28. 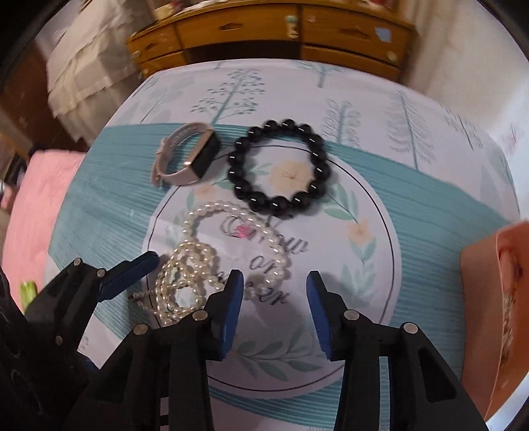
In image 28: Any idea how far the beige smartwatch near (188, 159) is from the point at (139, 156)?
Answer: 81 millimetres
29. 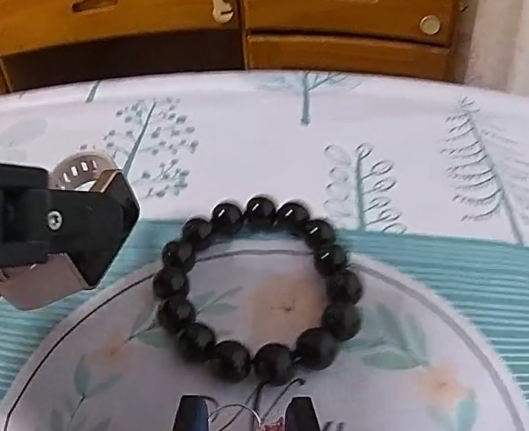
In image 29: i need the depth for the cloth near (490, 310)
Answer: 160 millimetres
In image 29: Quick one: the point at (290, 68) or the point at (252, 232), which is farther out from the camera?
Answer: the point at (290, 68)
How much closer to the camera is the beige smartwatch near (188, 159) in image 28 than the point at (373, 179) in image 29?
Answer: 76 millimetres
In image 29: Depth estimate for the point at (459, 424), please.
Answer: 127 millimetres
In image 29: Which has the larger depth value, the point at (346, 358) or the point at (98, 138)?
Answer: the point at (98, 138)
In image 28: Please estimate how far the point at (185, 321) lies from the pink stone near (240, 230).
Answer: 76 millimetres
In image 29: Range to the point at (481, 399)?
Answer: 132 millimetres
